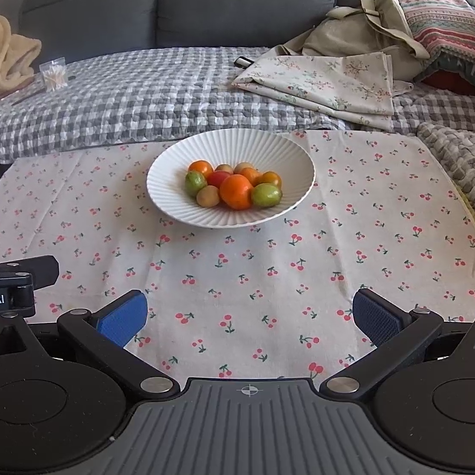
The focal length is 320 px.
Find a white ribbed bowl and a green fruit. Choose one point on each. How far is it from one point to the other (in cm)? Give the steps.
White ribbed bowl: at (267, 151), depth ≈ 45.9 cm
Green fruit: at (267, 195), depth ≈ 35.5 cm
Gap across the image ≈ 7.2 cm
Depth gap = 45.9 − 35.5 = 10.4 cm
Distance = √(gap across the image² + depth gap²) = √(7.2² + 10.4²) = 12.6 cm
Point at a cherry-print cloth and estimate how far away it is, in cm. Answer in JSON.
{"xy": [258, 300], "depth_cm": 30.3}
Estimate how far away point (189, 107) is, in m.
0.542
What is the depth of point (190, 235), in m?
0.375
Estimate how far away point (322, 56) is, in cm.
71.6
